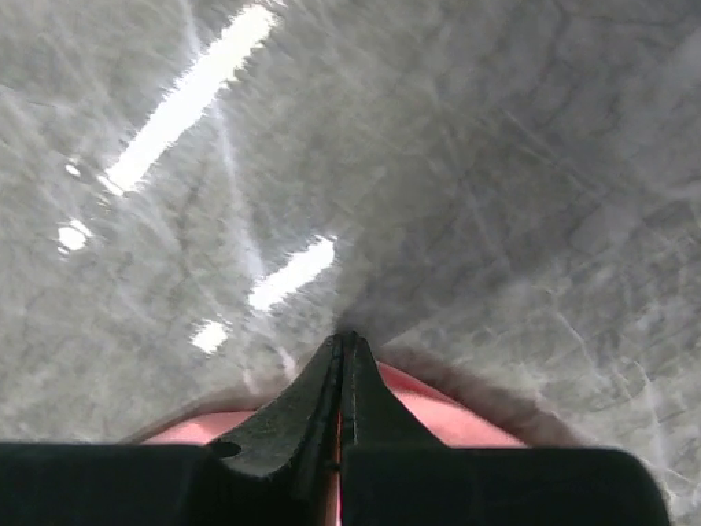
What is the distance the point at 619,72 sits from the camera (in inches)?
3.94

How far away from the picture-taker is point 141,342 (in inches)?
6.47

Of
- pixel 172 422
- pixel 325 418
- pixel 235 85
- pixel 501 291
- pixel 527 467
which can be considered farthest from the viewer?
pixel 172 422

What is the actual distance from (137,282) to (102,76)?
57 millimetres

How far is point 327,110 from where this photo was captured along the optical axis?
11.3 centimetres

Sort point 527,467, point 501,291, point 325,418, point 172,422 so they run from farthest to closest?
point 172,422 > point 501,291 > point 325,418 > point 527,467

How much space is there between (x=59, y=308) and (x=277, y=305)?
0.222ft

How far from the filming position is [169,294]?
151mm

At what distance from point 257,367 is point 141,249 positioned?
0.049m

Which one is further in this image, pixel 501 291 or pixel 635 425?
pixel 635 425

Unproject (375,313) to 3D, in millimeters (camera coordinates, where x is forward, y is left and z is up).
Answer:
(144, -7, -14)

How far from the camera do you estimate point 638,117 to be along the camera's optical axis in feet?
0.342

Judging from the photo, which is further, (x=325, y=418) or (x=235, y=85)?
(x=235, y=85)

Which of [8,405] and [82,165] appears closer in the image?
[82,165]

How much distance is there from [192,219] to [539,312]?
9.0cm

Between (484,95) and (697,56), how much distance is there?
1.50 inches

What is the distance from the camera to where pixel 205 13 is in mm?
105

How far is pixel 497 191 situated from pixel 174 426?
13.7cm

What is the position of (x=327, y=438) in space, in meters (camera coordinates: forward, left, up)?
(0.079, 0.003, -0.026)

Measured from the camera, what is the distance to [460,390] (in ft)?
0.515

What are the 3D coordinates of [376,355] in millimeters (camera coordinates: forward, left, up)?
(153, -7, -26)

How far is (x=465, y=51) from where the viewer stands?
102mm

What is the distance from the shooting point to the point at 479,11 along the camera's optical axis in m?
0.098
